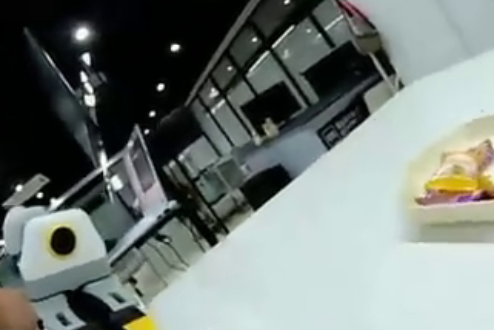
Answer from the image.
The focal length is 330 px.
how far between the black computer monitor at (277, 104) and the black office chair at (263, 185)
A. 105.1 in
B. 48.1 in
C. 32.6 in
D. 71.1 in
C. 32.6 in
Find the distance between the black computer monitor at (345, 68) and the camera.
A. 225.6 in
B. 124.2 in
B. 124.2 in
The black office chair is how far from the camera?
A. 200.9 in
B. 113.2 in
B. 113.2 in
